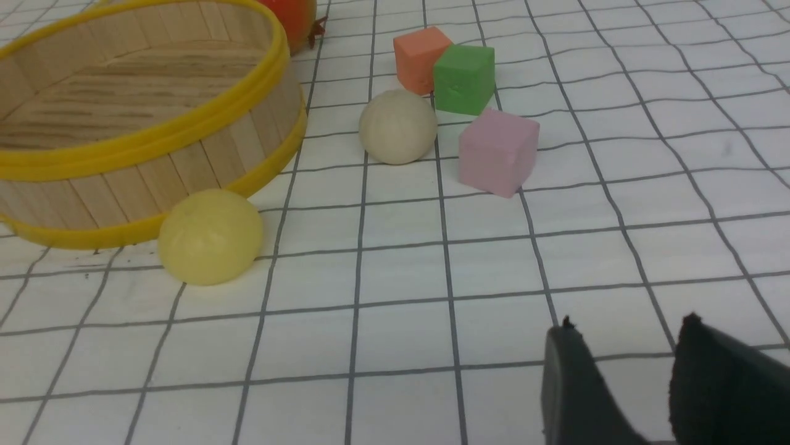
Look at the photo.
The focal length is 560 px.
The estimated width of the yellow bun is five centimetres.
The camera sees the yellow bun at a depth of twenty-nine centimetres.
